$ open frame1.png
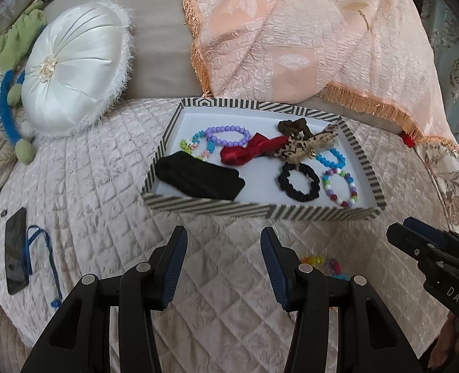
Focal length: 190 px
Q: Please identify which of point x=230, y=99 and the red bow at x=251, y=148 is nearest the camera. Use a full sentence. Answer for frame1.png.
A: Weighing point x=230, y=99 against the red bow at x=251, y=148 for camera distance, the nearer is the red bow at x=251, y=148.
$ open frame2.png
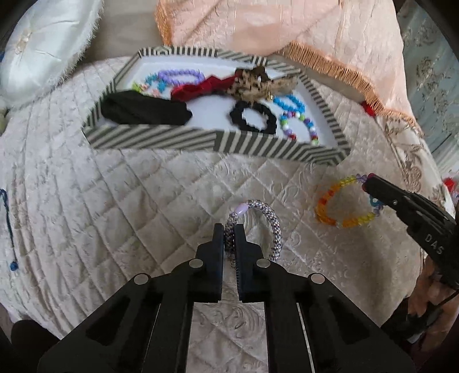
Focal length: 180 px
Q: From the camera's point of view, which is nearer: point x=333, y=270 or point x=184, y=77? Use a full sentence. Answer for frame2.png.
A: Depth-wise, of point x=333, y=270 and point x=184, y=77, the nearer is point x=333, y=270.
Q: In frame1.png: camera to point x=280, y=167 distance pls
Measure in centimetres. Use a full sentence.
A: The depth of point x=280, y=167 is 29 cm.
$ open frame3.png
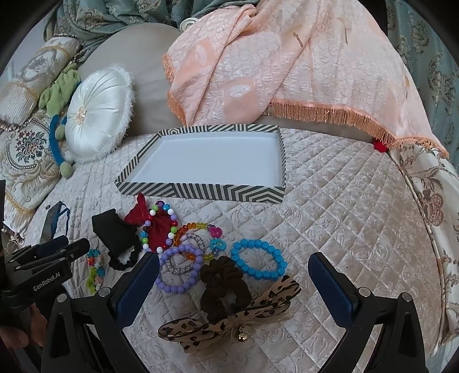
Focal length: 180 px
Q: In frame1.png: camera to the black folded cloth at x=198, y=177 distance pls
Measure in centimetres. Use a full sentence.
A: Relative to the camera, the black folded cloth at x=198, y=177 sits at a depth of 23 cm.
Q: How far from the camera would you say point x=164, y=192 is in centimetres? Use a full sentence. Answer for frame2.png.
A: Point x=164, y=192 appears at a camera distance of 16 cm.
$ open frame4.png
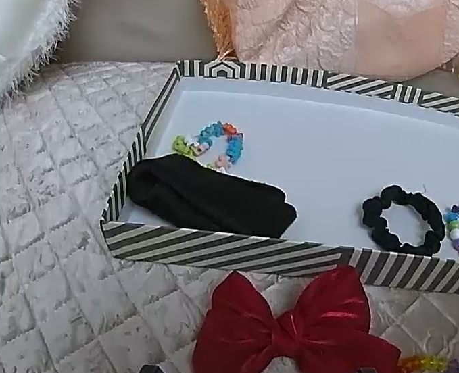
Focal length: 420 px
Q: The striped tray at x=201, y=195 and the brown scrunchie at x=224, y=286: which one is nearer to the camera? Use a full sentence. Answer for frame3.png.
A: Comparing the striped tray at x=201, y=195 with the brown scrunchie at x=224, y=286, the nearer to the camera is the brown scrunchie.
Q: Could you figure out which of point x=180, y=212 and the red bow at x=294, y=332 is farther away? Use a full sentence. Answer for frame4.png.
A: Given point x=180, y=212 and the red bow at x=294, y=332, the farther one from the lens is point x=180, y=212.
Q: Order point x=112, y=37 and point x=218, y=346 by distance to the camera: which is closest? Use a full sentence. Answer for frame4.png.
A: In the depth comparison of point x=112, y=37 and point x=218, y=346, the closer one is point x=218, y=346.
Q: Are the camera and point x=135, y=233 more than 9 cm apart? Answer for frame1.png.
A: Yes.
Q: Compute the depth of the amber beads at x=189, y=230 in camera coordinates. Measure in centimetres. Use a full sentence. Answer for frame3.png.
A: The amber beads at x=189, y=230 have a depth from the camera of 26 cm.
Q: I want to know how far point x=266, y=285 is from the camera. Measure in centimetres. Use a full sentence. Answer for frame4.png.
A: The photo places point x=266, y=285 at a depth of 26 cm.
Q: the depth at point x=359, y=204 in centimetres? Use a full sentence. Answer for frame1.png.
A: The estimated depth of point x=359, y=204 from the camera is 25 cm.
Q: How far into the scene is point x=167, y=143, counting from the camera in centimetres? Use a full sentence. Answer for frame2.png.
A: The distance between the camera and point x=167, y=143 comes out to 17 cm.
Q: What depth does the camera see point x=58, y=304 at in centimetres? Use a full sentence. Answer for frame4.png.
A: Seen from the camera, point x=58, y=304 lies at a depth of 25 cm.
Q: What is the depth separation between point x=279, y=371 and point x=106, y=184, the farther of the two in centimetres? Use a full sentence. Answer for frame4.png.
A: The difference in camera distance, point x=106, y=184 minus point x=279, y=371, is 12 cm.
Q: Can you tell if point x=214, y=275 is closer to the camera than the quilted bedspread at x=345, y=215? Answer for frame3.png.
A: Yes.
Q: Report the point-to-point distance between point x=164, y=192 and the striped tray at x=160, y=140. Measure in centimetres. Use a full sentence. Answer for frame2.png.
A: A string stretched from point x=164, y=192 to the striped tray at x=160, y=140 would measure 5 cm.
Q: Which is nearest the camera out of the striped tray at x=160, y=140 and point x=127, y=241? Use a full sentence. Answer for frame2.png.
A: Of the striped tray at x=160, y=140 and point x=127, y=241, nearest the camera position is point x=127, y=241.
